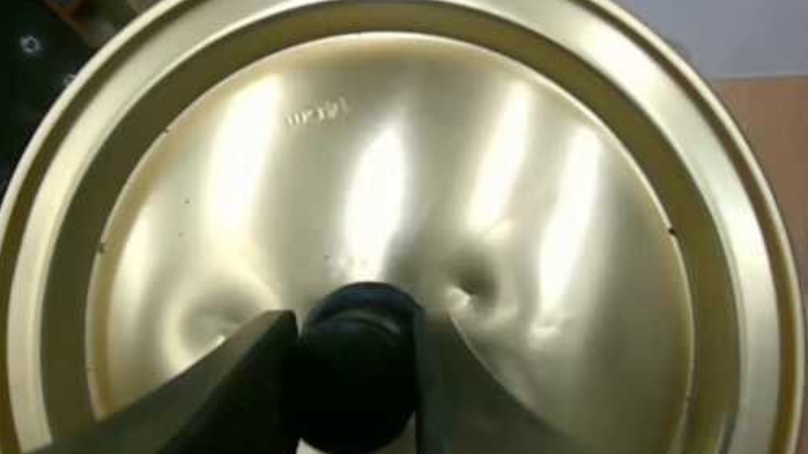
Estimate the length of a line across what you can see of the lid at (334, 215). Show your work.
Physical span ≈ 17.5 cm
Edges: (17, 171), (796, 280)
Span in the image = sqrt((796 - 17)^2 + (280 - 171)^2) = 787 px
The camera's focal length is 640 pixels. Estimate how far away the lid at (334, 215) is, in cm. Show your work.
Depth = focal length * physical span / span in the image = 640 * 17.5 / 787 = 14.2 cm
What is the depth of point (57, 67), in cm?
203.8
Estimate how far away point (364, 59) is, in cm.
15.0
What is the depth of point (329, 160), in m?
0.148
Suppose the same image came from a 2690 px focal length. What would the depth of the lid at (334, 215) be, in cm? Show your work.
Depth = focal length * physical span / span in the image = 2690 * 17.5 / 787 = 59.8 cm
